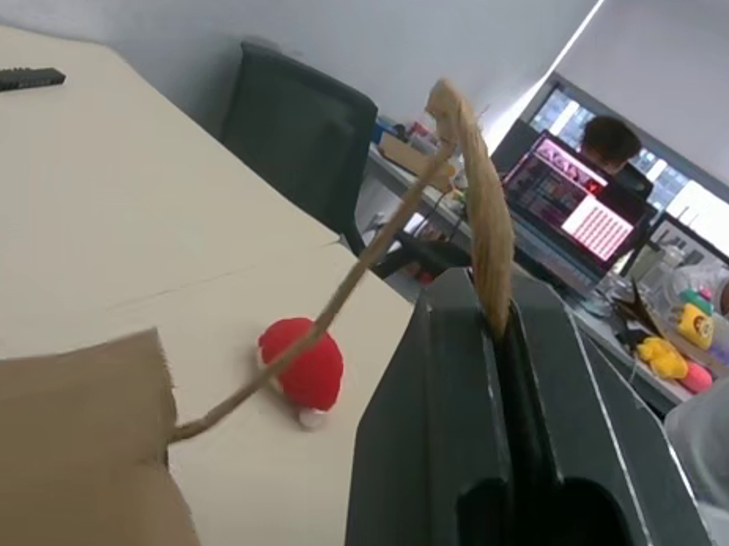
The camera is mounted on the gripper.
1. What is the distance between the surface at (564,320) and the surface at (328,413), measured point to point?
36.4 centimeters.
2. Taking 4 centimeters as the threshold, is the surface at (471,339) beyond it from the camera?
Yes.
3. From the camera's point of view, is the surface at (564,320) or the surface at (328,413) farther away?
The surface at (328,413).
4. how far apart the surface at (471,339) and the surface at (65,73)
68.0 centimeters.
